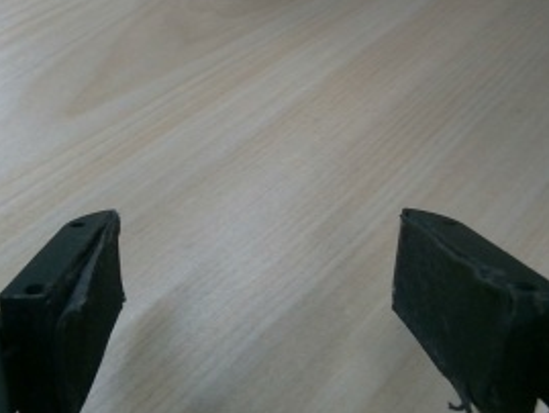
closest between the surface at (190, 72) and the surface at (433, 328): The surface at (433, 328).
spatial distance the surface at (45, 129) to the surface at (433, 328): 13.4 centimetres.
the surface at (221, 383) depth value: 11.0 centimetres.
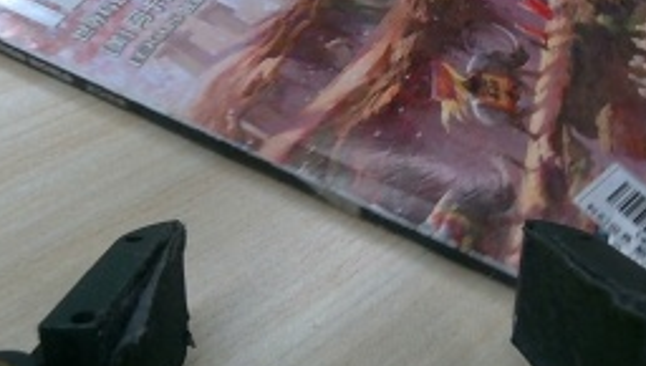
closest between the surface at (392, 107) and the surface at (508, 281): The surface at (508, 281).
spatial distance the surface at (94, 326) to the surface at (392, 107): 10.1 centimetres.
the surface at (473, 251) depth value: 12.4 centimetres.
